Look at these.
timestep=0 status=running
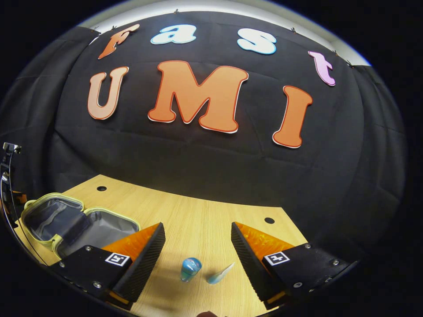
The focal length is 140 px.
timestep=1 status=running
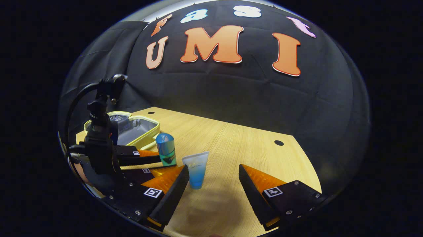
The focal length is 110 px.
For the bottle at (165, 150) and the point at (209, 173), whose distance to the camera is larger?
point at (209, 173)
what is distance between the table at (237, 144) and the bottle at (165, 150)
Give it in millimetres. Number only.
311
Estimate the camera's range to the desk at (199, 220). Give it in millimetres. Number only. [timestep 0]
511
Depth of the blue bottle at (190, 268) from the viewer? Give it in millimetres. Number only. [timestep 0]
179
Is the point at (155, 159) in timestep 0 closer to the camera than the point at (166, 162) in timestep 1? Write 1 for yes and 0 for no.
0
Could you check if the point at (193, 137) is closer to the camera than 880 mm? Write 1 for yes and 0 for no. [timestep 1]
1
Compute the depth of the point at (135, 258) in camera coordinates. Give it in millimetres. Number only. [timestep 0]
63
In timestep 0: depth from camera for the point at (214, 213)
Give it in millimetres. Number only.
570
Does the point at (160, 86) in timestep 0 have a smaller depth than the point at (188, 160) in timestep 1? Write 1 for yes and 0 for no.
0
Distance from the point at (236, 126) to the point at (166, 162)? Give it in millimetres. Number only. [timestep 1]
464
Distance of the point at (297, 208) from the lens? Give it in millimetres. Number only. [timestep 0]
657
